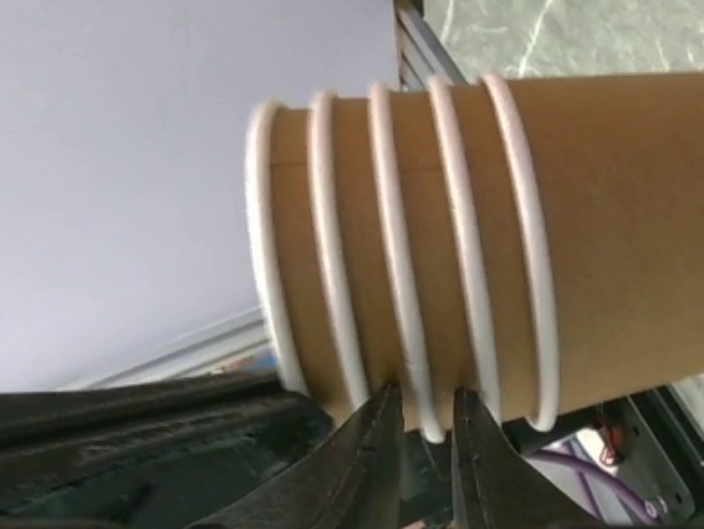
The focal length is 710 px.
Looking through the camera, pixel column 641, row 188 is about 13.5 centimetres away.
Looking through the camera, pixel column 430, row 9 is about 47.7 centimetres away.
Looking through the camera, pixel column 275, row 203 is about 14.1 centimetres away.
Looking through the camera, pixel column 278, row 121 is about 15.2 centimetres away.
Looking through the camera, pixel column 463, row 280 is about 13.5 centimetres away.
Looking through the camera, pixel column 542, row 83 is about 15.3 centimetres away.
